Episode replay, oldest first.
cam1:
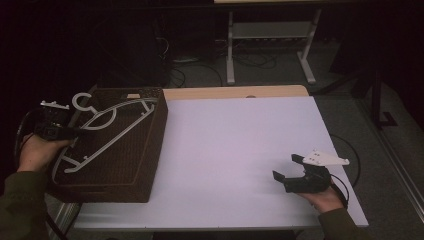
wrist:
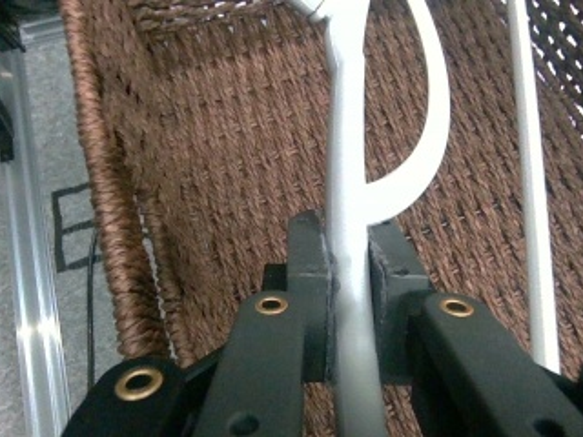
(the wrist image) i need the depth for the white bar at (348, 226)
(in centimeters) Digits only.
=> 9.1
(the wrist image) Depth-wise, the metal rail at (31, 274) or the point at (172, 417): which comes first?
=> point at (172, 417)
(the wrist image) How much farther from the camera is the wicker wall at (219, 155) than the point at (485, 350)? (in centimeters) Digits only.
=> 18.8
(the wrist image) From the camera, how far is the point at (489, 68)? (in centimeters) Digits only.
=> 26.5
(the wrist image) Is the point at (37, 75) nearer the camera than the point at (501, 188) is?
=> No.
